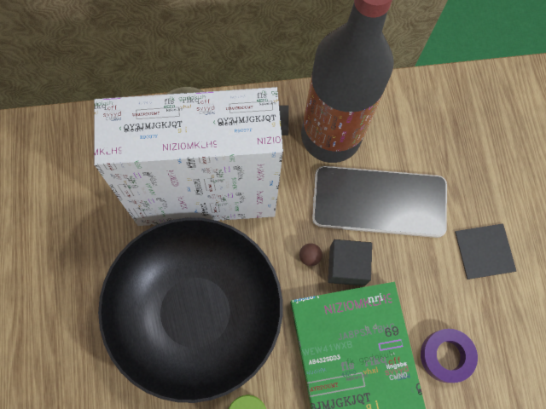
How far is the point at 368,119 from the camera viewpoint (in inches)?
26.90

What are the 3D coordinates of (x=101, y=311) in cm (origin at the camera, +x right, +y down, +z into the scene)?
(-18.3, 11.4, 67.3)

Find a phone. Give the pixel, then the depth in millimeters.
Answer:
(380, 201), 765 millimeters

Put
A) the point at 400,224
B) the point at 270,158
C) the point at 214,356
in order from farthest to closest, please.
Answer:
the point at 400,224, the point at 214,356, the point at 270,158

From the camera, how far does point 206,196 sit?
2.173ft

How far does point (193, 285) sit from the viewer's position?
735 millimetres

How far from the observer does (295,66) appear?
1.45m

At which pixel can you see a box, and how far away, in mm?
[191, 153], 551 mm

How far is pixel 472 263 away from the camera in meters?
0.75

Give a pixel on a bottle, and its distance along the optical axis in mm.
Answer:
(347, 83), 596 mm

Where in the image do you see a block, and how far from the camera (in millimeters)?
(350,262), 708 millimeters

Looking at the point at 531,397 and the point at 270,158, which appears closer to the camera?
the point at 270,158

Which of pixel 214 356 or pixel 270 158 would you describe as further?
pixel 214 356

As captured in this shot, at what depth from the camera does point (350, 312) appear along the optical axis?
2.351 feet

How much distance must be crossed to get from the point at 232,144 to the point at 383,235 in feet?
0.92

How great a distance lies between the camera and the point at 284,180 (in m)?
0.78

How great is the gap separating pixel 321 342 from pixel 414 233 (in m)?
0.17

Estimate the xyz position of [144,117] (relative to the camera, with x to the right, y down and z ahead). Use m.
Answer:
(-0.114, -0.077, 0.560)

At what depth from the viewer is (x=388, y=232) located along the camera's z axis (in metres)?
0.76

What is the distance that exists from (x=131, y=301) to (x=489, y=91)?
1.684 ft

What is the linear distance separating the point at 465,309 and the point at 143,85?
3.139 feet
